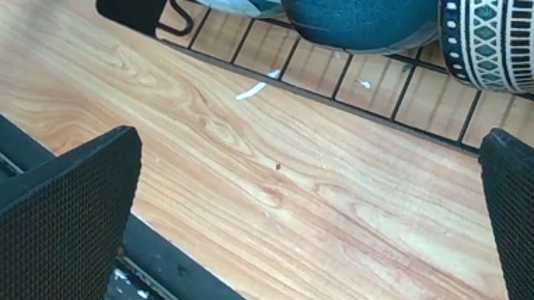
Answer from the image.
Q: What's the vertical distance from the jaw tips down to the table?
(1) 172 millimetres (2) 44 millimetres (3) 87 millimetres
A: 1
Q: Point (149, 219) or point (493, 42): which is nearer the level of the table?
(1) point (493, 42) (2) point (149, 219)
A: 2
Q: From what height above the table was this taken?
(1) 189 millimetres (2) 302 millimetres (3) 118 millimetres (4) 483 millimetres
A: 2
